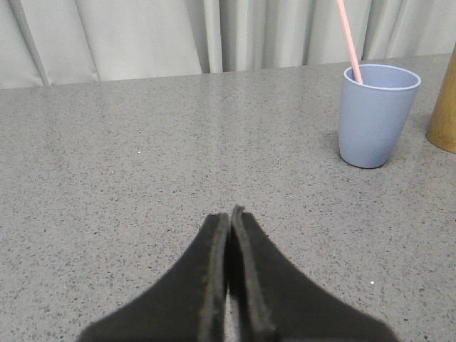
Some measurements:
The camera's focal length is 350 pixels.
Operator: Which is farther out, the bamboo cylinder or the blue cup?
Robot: The bamboo cylinder.
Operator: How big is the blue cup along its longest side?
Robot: 0.119 meters.
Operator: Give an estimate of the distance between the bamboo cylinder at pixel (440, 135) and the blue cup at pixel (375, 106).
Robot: 0.150 meters.
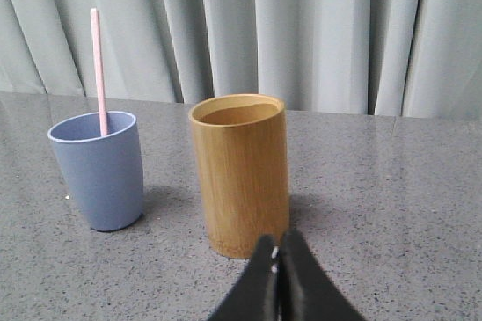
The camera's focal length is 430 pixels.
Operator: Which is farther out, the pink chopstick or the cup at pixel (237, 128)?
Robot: The pink chopstick.
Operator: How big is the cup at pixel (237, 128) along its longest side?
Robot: 0.147 meters.
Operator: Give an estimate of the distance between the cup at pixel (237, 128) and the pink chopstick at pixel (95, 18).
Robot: 0.223 meters.
